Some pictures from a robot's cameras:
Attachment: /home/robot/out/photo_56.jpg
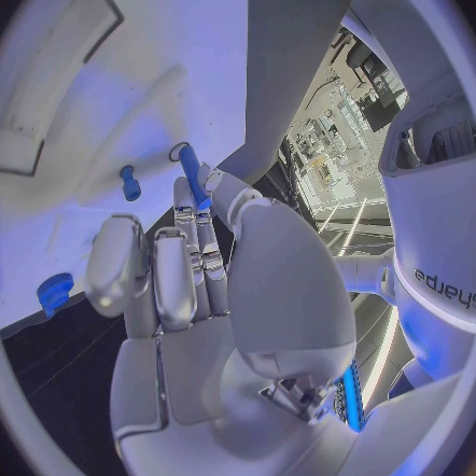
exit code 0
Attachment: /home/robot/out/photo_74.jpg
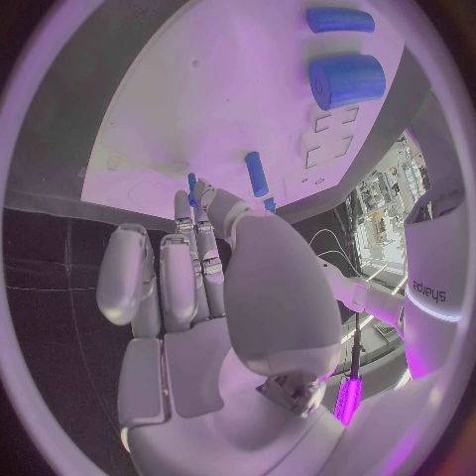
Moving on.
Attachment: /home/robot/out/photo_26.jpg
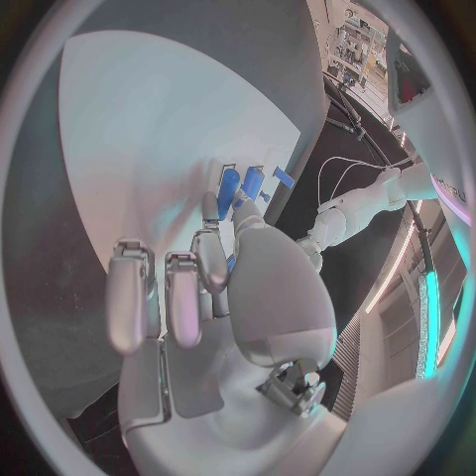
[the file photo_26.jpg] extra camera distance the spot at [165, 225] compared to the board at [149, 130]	52 mm
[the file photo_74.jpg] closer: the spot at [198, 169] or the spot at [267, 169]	the spot at [198, 169]
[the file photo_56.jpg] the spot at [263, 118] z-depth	184 mm
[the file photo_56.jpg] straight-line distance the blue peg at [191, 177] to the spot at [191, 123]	39 mm
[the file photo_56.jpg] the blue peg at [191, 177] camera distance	120 mm
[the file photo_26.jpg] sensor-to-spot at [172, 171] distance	91 mm
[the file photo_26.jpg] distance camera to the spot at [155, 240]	114 mm
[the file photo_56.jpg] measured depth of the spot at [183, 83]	69 mm
